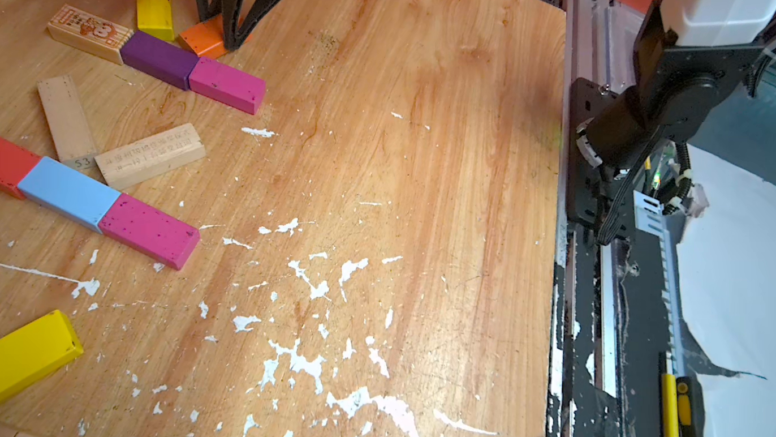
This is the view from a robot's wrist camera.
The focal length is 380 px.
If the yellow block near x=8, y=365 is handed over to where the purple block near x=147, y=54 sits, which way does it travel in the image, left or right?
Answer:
right
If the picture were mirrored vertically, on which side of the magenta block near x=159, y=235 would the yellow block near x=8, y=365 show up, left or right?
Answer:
left
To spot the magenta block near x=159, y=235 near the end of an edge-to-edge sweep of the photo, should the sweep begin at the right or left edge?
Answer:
right
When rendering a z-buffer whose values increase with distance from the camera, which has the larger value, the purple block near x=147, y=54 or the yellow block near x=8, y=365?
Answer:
the purple block
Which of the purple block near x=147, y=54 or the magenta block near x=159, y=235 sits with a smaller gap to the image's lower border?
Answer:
the magenta block
